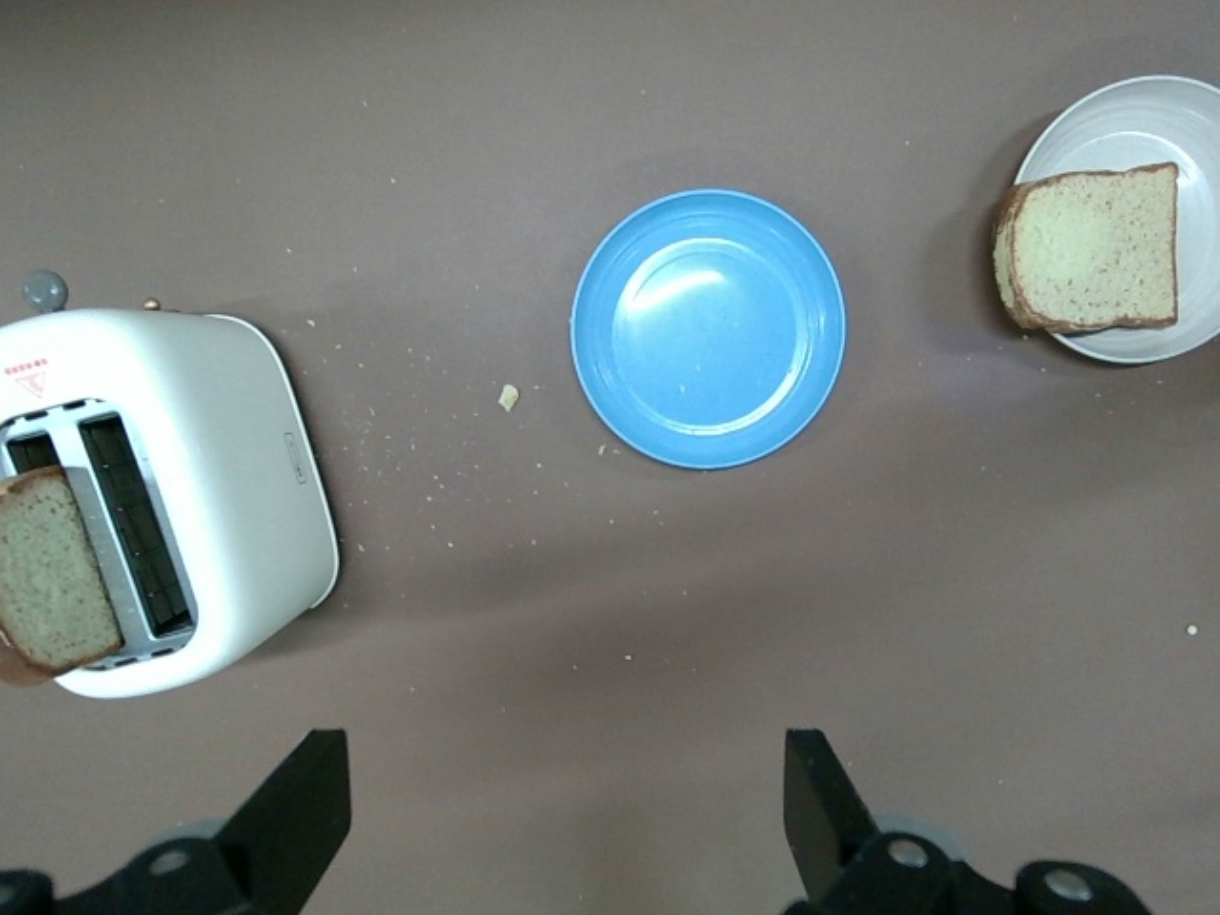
Question: Can I get the width of the plate seen at (710,323)? Tell me briefly.
Answer: About 19.9 cm.

Question: What's nearer the camera in this picture, the toaster or the plate seen at (710,323)? Tell me briefly.
Answer: Pretty sure it's the toaster.

Question: Quick check: how far is the toaster seen at (166,414) from the plate seen at (710,323)? Tell me briefly.
Answer: 35.5 cm or so.

